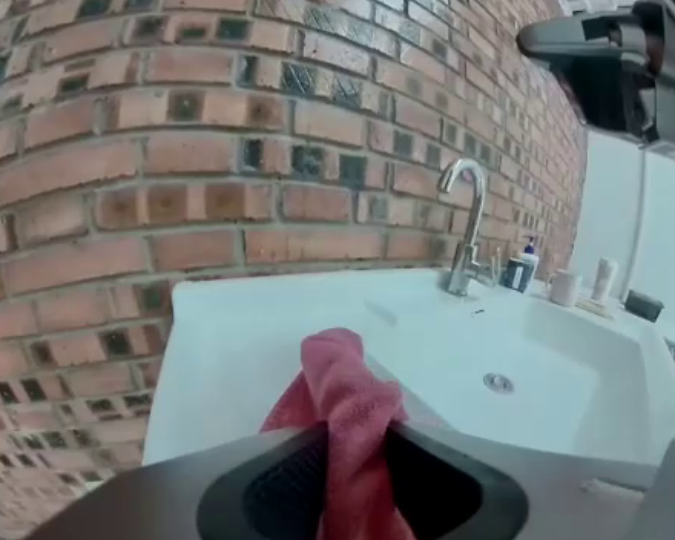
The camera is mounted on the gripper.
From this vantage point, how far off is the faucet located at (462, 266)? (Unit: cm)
44.7 centimeters
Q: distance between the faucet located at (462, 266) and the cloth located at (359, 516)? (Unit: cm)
47.2 centimeters
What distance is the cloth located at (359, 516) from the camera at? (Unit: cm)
6.6 centimeters
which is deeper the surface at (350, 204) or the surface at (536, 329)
The surface at (536, 329)
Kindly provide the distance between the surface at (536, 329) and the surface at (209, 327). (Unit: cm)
72.4 centimeters
